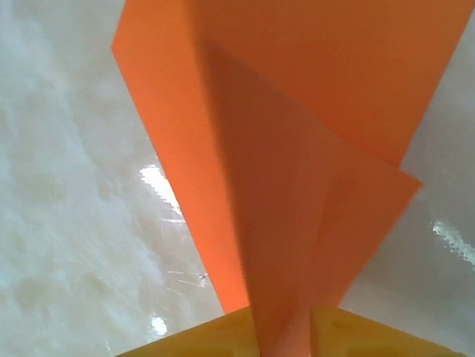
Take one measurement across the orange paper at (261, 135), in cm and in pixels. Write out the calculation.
True size: about 9.4 cm
Edges: (129, 90), (416, 188)
Apparent size = sqrt((416 - 129)^2 + (188 - 90)^2) = 303 px
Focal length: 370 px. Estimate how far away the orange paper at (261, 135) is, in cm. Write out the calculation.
Distance = focal length * true size / apparent size = 370 * 9.4 / 303 = 11.5 cm
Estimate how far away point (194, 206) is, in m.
0.12
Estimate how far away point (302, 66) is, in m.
0.10
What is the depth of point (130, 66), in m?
0.12
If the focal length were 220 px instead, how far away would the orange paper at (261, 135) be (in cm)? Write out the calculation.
Distance = focal length * true size / apparent size = 220 * 9.4 / 303 = 6.8 cm
